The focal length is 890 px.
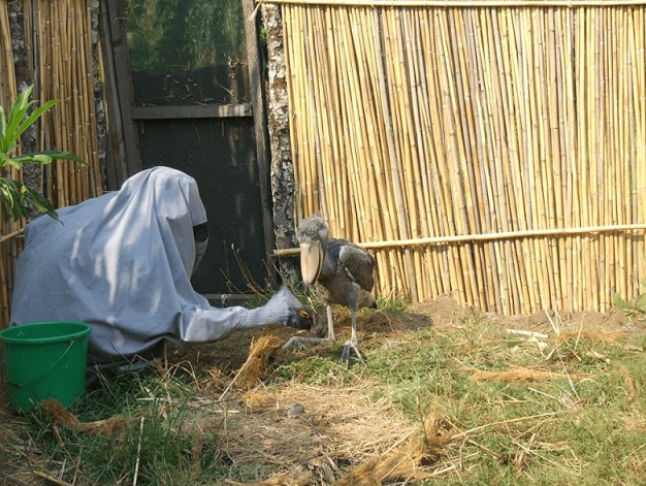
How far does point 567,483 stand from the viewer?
4.00 m

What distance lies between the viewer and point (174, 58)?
22.8 ft

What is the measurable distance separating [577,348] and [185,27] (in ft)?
12.4

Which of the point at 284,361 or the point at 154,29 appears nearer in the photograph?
the point at 284,361

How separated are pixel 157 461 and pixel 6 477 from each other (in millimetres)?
714

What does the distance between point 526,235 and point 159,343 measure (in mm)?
2799

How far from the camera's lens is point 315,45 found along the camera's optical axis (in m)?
6.50

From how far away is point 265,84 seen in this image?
22.2ft

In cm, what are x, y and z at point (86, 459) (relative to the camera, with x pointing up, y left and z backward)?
(-102, 112, -421)

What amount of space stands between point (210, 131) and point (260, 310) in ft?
7.24

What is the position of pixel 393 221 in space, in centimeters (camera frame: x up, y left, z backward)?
(16, -52, -657)

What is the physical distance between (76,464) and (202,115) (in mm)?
3441

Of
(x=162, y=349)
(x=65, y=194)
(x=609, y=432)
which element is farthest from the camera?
(x=65, y=194)

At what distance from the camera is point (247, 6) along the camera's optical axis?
21.9ft

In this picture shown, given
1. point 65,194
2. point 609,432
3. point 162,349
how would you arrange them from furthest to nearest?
point 65,194 → point 162,349 → point 609,432

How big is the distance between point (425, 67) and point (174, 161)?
2.10 metres

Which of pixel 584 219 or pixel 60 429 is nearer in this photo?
pixel 60 429

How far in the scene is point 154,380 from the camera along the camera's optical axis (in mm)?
5020

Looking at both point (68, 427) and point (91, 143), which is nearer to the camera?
point (68, 427)

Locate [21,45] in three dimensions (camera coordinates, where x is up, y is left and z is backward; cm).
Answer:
(133, 203, -601)

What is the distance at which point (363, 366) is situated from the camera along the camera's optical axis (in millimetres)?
5516

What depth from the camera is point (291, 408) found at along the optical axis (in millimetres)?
4871

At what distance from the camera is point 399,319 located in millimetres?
6332
